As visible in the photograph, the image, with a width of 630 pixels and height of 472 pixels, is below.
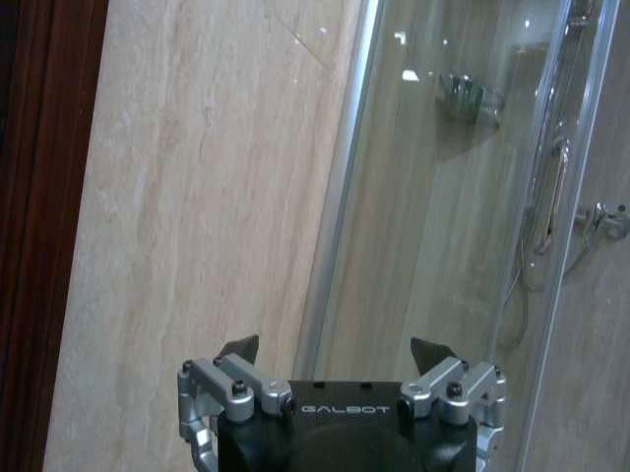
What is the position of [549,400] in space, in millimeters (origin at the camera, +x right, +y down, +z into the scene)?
(798, 410, 1084)

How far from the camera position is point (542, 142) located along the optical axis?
527 mm

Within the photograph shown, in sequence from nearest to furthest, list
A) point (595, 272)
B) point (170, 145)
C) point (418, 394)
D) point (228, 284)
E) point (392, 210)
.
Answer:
point (418, 394) < point (170, 145) < point (228, 284) < point (392, 210) < point (595, 272)

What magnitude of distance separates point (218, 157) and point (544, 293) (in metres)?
0.552

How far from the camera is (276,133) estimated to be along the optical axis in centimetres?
55.1

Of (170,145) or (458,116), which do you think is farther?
(458,116)

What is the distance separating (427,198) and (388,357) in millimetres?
248

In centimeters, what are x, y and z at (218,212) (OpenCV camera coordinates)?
(-14.9, -3.2, 48.1)

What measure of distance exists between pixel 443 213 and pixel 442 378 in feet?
1.689

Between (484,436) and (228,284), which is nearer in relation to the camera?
(484,436)

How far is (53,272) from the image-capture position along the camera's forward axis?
12.39 inches

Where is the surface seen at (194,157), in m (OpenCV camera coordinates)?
(-0.167, -0.085, 0.434)

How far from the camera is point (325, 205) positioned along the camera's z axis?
0.701 m

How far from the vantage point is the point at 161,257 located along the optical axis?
420 mm

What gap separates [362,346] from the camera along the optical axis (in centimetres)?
66.2

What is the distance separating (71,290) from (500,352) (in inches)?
24.27

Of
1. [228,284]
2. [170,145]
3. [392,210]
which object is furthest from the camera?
[392,210]

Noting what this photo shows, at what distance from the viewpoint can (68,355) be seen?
13.78 inches

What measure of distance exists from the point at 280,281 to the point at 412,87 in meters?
0.402

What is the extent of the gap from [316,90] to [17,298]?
0.499 meters

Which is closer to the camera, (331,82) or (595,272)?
(331,82)

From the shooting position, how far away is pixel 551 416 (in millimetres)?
1078

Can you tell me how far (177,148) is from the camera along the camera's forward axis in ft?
1.358
